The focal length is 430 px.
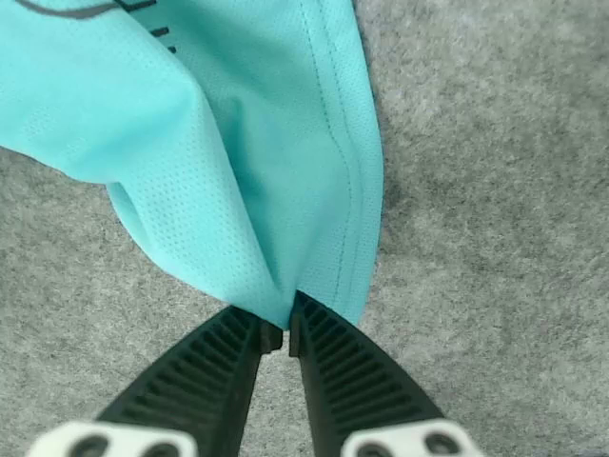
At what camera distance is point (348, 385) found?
0.093 metres

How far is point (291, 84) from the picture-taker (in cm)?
14.8

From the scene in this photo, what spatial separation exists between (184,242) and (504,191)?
0.124m

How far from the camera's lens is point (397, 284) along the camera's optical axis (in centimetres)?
18.7

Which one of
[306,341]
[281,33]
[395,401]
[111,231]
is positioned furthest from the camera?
[111,231]

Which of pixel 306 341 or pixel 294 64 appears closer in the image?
pixel 306 341

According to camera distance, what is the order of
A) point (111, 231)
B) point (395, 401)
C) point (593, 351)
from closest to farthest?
point (395, 401)
point (111, 231)
point (593, 351)

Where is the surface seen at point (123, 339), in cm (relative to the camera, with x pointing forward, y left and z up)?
(19.9, 8.8, -5.1)

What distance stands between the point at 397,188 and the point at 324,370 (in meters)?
0.092

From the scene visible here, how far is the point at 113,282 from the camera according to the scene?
188mm

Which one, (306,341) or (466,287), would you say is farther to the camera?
(466,287)

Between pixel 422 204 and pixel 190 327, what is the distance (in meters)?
0.117

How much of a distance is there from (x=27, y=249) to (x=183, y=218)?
0.335ft

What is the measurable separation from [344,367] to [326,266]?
2.57 inches

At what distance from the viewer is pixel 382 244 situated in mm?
179

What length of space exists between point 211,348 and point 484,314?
0.136 meters

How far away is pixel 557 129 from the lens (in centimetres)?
16.1

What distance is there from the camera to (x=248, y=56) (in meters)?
0.145

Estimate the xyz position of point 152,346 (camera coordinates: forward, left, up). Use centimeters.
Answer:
(20.1, 7.5, -5.5)

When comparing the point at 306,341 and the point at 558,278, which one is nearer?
the point at 306,341

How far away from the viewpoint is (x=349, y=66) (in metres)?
0.146

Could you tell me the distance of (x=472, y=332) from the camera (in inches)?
7.72

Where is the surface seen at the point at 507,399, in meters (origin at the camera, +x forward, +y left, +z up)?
(0.212, -0.095, -0.084)
